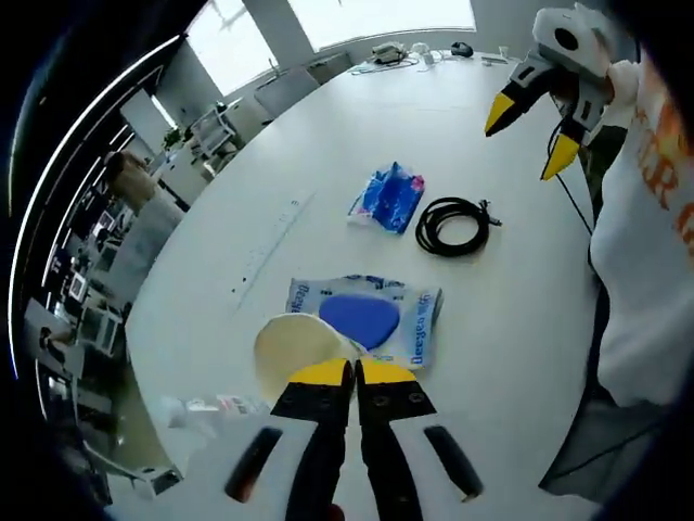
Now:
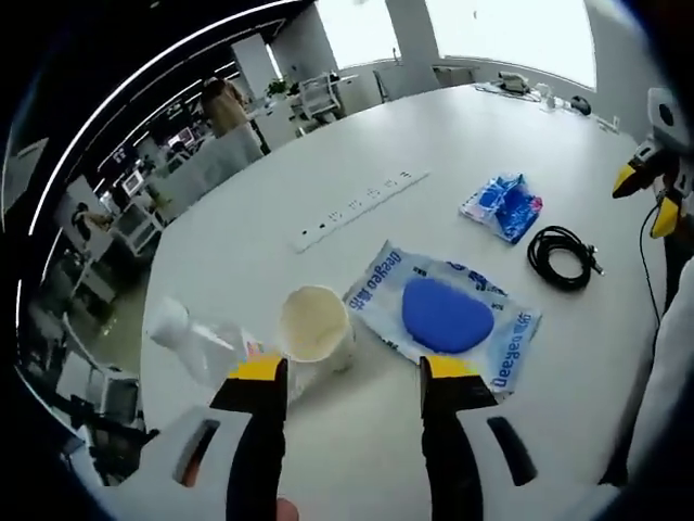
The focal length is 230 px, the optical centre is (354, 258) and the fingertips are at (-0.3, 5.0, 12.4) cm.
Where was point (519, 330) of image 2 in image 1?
[423, 311]
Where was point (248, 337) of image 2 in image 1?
[223, 396]
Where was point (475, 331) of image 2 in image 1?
[384, 325]
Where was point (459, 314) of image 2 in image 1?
[366, 316]
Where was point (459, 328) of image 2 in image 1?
[369, 328]
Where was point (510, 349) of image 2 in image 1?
[417, 330]
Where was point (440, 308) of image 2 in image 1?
[350, 318]
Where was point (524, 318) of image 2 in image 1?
[424, 299]
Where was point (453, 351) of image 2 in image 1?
[370, 347]
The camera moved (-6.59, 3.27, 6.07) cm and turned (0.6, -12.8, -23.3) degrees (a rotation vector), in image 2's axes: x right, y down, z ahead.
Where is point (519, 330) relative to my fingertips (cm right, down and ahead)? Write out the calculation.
Match in image 1: (423, 311)
Lens distortion: too large to triangulate
Estimated depth ≈ 18.2 cm
Right of the camera ≈ 17.1 cm
Down from the camera ≈ 7.5 cm
From the fingertips = (right, down, depth) − fingertips = (17.1, 7.5, 18.2) − (-0.3, 5.0, 12.4) = (17.4, 2.5, 5.8) cm
Would closing now pinch that exact spot? no
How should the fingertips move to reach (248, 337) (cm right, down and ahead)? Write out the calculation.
Match in image 1: (223, 396)
Lens distortion: too large to triangulate
Estimated depth ≈ 16.4 cm
Right of the camera ≈ -8.5 cm
Down from the camera ≈ 6.4 cm
From the fingertips = (right, down, depth) − fingertips = (-8.5, 6.4, 16.4) − (-0.3, 5.0, 12.4) = (-8.2, 1.4, 4.0) cm
Would closing now pinch that exact spot? no
